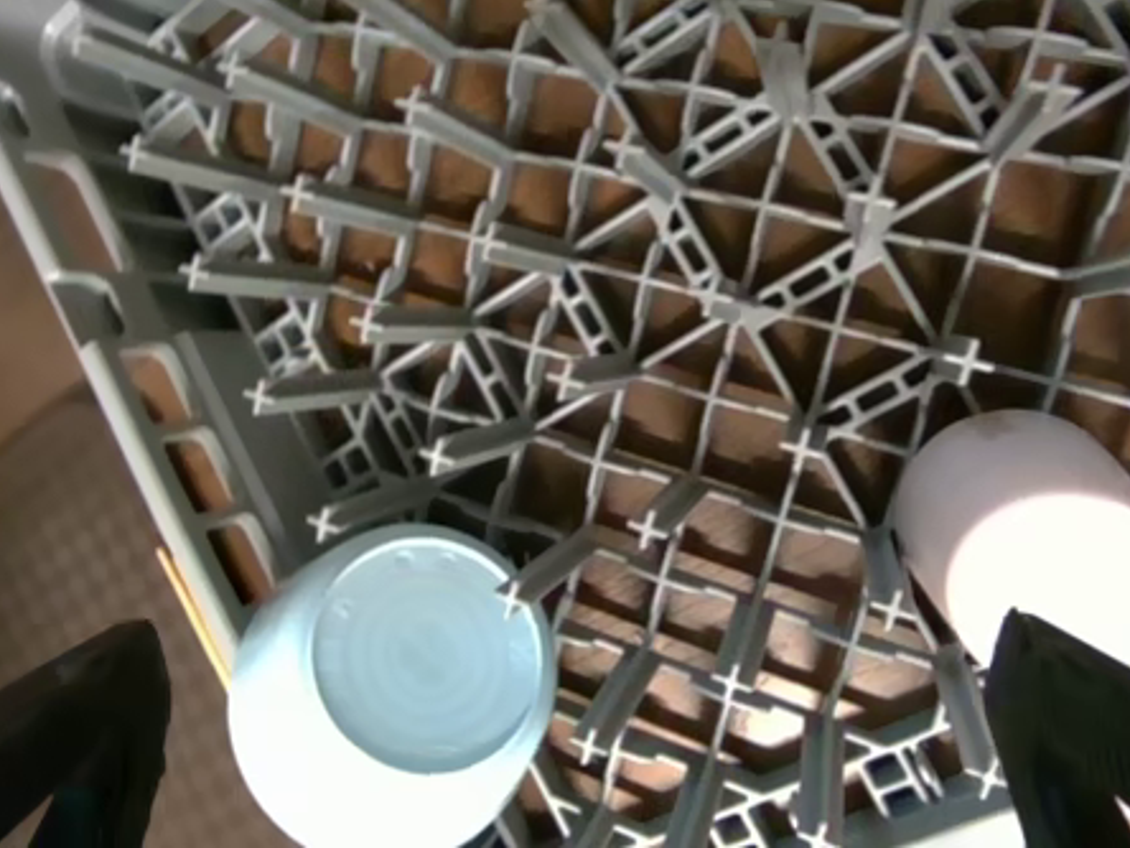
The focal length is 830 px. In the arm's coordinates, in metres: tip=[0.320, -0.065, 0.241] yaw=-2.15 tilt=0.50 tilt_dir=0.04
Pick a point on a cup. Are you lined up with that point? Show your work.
Cup: at (1032, 533)
Spot straight below the gripper: (772, 456)
Error right in the picture: about 0.075 m
Error up in the picture: about -0.006 m
Picture right, in the arm's axes = (cos(yaw), sin(yaw)) = (cos(-2.15), sin(-2.15)) = (-0.547, -0.837)
Picture up, in the arm's axes = (-sin(yaw), cos(yaw)) = (0.837, -0.547)
Move = error right * picture right + error up * picture up = 0.075 * (-0.547, -0.837) + (-0.006) * (0.837, -0.547) = (-0.046, -0.059) m
Target = tip + move = (0.320, -0.065) + (-0.046, -0.059) = (0.274, -0.124) m
Length of the move = sqrt((-0.046)^2 + (-0.059)^2) = 0.075 m
Lined up (within 0.02 m)? 0.075 >= 0.02, so no
